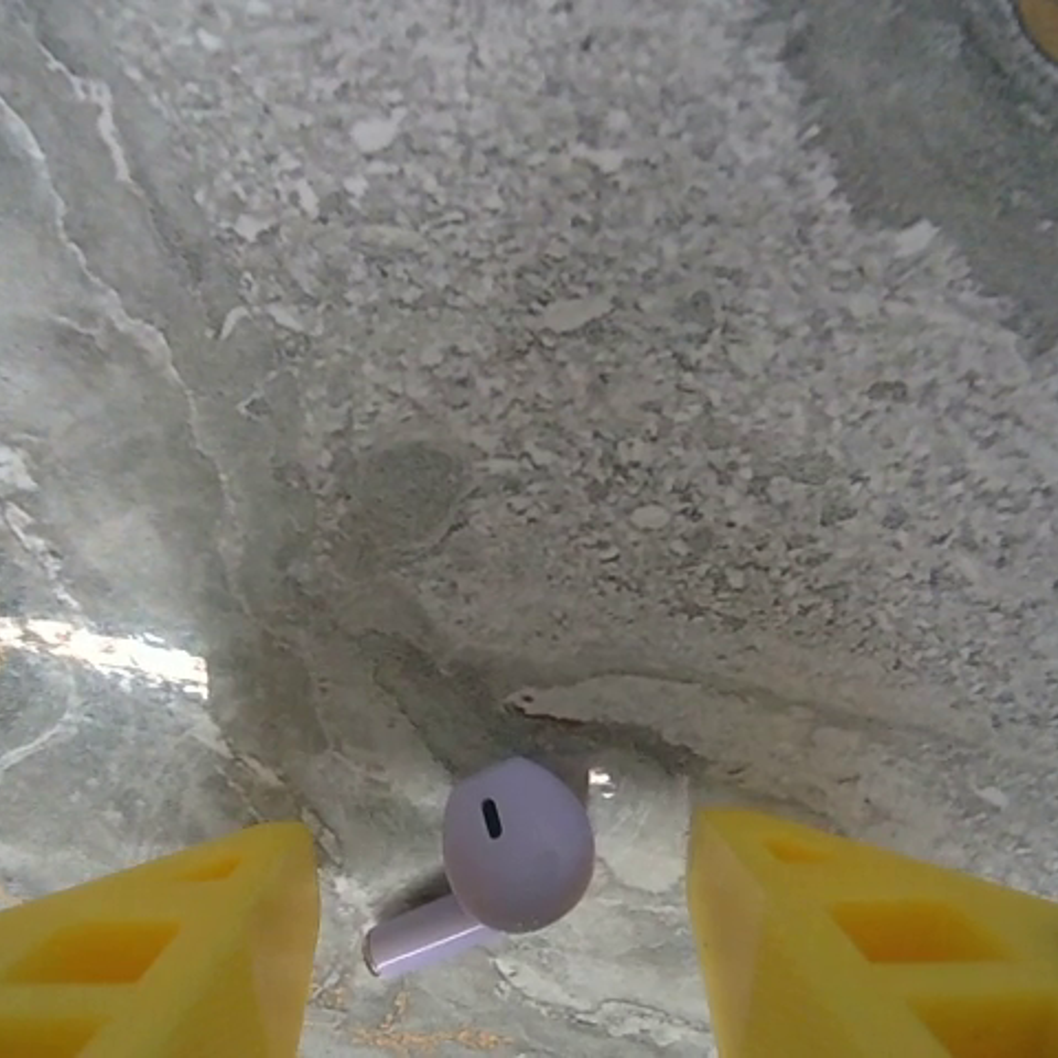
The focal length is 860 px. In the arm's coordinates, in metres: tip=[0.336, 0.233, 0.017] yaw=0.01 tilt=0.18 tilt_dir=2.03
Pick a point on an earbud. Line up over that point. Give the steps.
Earbud: at (516, 843)
Where the gripper would land: (502, 855)
Error right in the picture: about 0.003 m
Error up in the picture: about 0.008 m
Picture right, in the arm's axes = (cos(yaw), sin(yaw)) = (cos(0.01), sin(0.01)) = (1.000, 0.010)
Picture up, in the arm's axes = (-sin(yaw), cos(yaw)) = (-0.010, 1.000)
Move = error right * picture right + error up * picture up = 0.003 * (1.000, 0.010) + 0.008 * (-0.010, 1.000) = (0.003, 0.008) m
Goal = tip + move = (0.336, 0.233) + (0.003, 0.008) = (0.339, 0.241) m
Distance to move = sqrt(0.003^2 + 0.008^2) = 0.009 m
Lined up before the move (within 0.02 m)? 0.009 < 0.02, so yes
